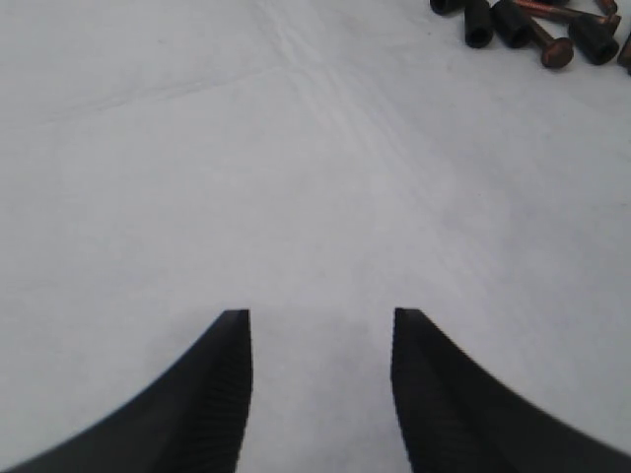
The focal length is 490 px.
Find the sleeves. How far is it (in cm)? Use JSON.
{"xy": [480, 20], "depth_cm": 33.3}
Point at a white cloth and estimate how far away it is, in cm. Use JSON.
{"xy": [297, 177], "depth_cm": 26.0}
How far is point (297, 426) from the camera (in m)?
0.185
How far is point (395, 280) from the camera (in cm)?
22.5
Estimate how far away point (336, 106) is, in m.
0.295
